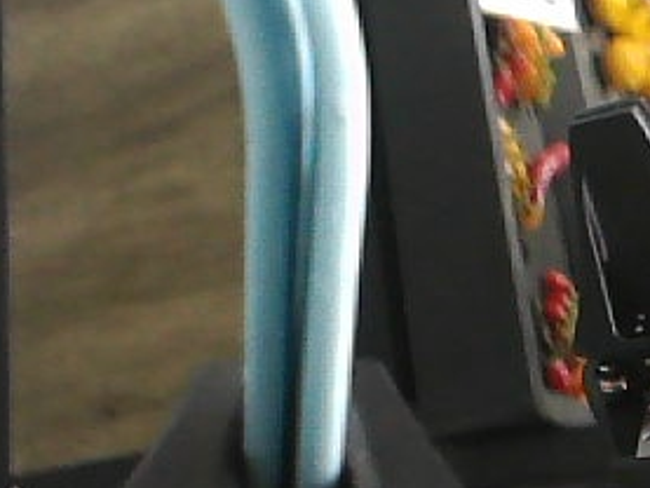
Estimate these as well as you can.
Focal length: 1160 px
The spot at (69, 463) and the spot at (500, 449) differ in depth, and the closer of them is the spot at (500, 449).
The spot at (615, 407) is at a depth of 14 inches.
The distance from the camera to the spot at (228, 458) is 4 inches.
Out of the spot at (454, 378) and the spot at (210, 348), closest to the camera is the spot at (454, 378).
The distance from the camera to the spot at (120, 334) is 47 inches.
